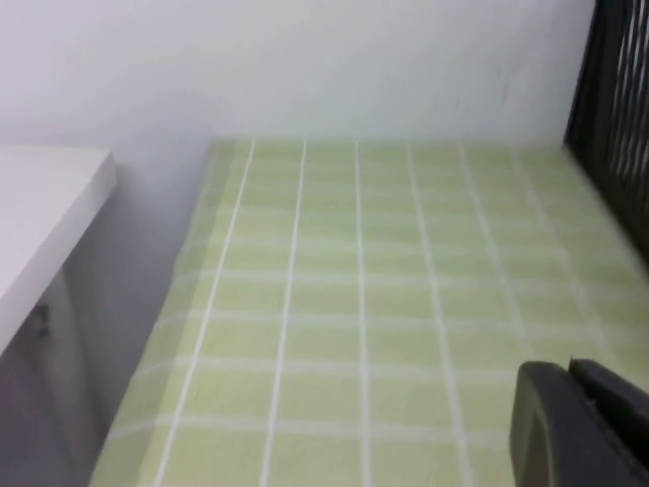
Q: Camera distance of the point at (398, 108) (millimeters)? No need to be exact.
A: Looks like 589 millimetres.
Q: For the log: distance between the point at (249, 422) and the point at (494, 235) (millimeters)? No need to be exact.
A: Around 249 millimetres.
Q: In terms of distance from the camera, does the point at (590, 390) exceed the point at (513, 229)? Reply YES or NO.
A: NO
